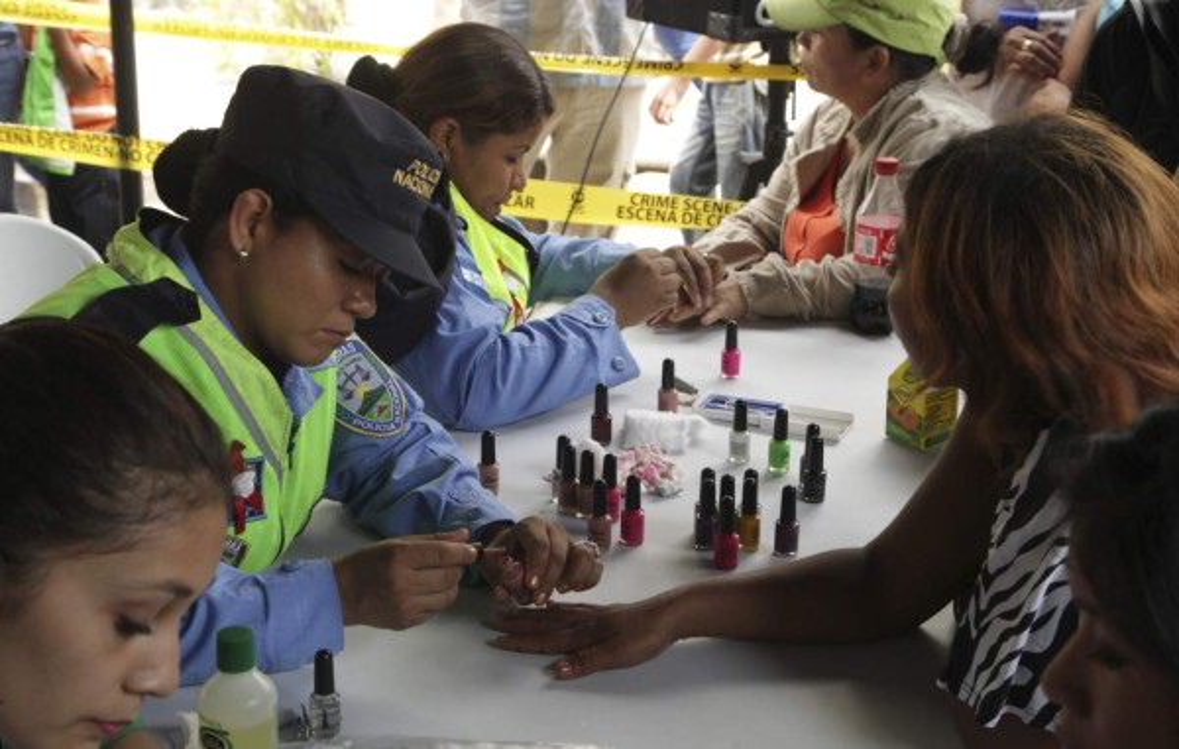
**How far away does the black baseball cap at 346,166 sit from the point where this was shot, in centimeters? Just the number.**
183.7

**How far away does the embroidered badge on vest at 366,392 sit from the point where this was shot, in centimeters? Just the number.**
208.3

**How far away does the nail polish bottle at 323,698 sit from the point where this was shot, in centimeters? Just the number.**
170.4

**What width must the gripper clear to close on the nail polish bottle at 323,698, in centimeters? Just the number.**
2.4

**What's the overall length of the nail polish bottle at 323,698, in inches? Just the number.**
2.6

